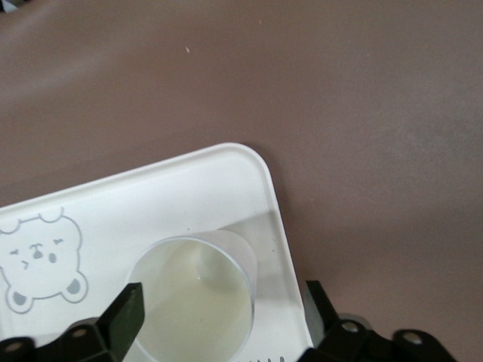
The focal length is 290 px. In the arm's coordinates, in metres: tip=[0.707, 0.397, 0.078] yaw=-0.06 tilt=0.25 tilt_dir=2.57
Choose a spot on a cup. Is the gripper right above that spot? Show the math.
Cup: at (197, 277)
Where the gripper would land: (246, 259)
Gap right in the image ≈ -0.043 m
Gap up in the image ≈ -0.018 m
Image right, in the arm's axes = (cos(yaw), sin(yaw)) = (cos(-0.06), sin(-0.06)) = (0.998, -0.060)
Image up, in the arm's axes = (-sin(yaw), cos(yaw)) = (0.060, 0.998)
Move = gap right * image right + gap up * image up = -0.043 * (0.998, -0.060) + (-0.018) * (0.060, 0.998) = (-0.044, -0.015) m
Goal = tip + move = (0.707, 0.397) + (-0.044, -0.015) = (0.663, 0.382) m
Length of the move = sqrt((-0.044)^2 + (-0.015)^2) = 0.046 m
Lined up (within 0.02 m)? 0.046 >= 0.02, so no
